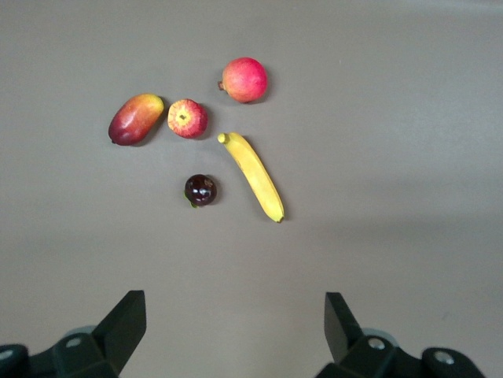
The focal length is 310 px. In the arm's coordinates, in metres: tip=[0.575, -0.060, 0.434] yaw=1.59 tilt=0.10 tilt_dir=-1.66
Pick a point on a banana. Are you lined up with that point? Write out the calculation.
Banana: pixel (253, 176)
Spot straight below the gripper: (270, 210)
Error right in the image ≈ -0.030 m
Error up in the image ≈ 0.063 m
Image right, in the arm's axes = (cos(yaw), sin(yaw)) = (cos(1.59), sin(1.59)) = (-0.019, 1.000)
Image up, in the arm's axes = (-sin(yaw), cos(yaw)) = (-1.000, -0.019)
Move = error right × image right + error up × image up = -0.030 × (-0.019, 1.000) + 0.063 × (-1.000, -0.019) = (-0.062, -0.031) m
Goal = tip + move = (0.575, -0.060) + (-0.062, -0.031) = (0.513, -0.091) m
Length of the move = √((-0.062)² + (-0.031)²) = 0.069 m
Lined up (within 0.02 m)? 0.069 ≥ 0.02, so no
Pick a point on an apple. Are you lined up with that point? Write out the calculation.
Apple: pixel (187, 118)
Spot straight below the gripper: (270, 210)
Error right in the image ≈ -0.143 m
Error up in the image ≈ 0.166 m
Image right, in the arm's axes = (cos(yaw), sin(yaw)) = (cos(1.59), sin(1.59)) = (-0.019, 1.000)
Image up, in the arm's axes = (-sin(yaw), cos(yaw)) = (-1.000, -0.019)
Move = error right × image right + error up × image up = -0.143 × (-0.019, 1.000) + 0.166 × (-1.000, -0.019) = (-0.163, -0.146) m
Goal = tip + move = (0.575, -0.060) + (-0.163, -0.146) = (0.412, -0.206) m
Length of the move = √((-0.163)² + (-0.146)²) = 0.219 m
Lined up (within 0.02 m)? 0.219 ≥ 0.02, so no
